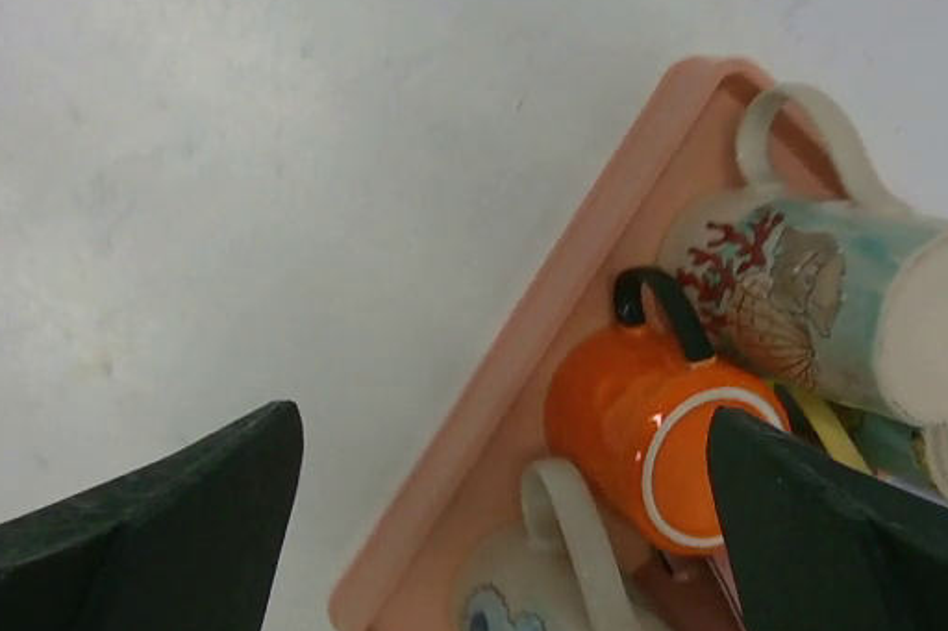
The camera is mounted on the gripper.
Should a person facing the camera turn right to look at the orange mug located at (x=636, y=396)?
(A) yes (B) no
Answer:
(B)
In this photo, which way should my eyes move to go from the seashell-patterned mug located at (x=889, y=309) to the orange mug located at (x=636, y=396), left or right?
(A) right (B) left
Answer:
(B)
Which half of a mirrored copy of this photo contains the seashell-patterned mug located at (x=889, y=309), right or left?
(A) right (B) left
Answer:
(B)
